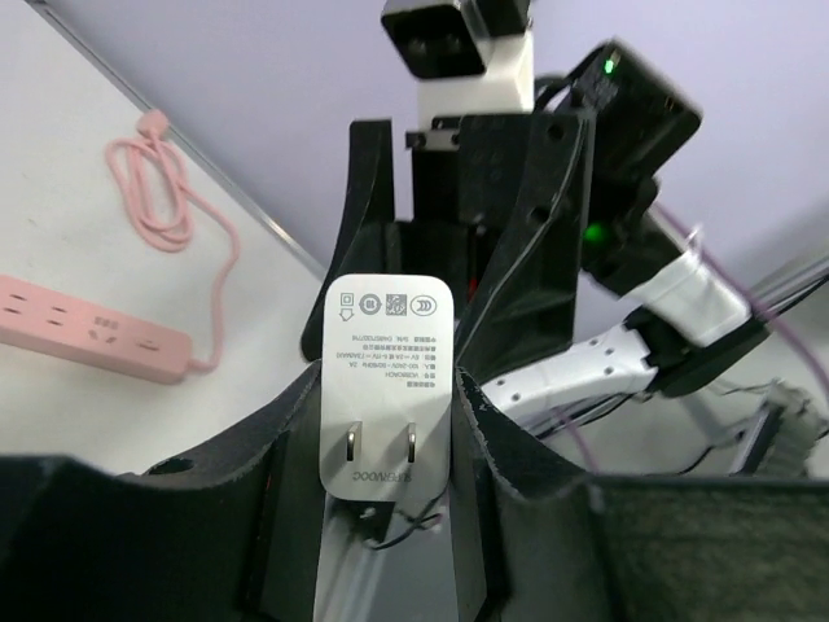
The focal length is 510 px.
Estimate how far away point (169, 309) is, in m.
0.523
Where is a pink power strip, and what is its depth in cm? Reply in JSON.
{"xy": [91, 340], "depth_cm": 41.4}
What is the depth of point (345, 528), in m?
0.516
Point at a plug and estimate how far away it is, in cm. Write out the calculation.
Position in the image: (386, 389)
Edge pixels: (321, 397), (450, 401)
Span in the image = sqrt((450 - 321)^2 + (401 - 397)^2) = 129 px
True span: about 3.1 cm
Distance = focal length * true span / span in the image = 510 * 3.1 / 129 = 12.3 cm
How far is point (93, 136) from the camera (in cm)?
59.0
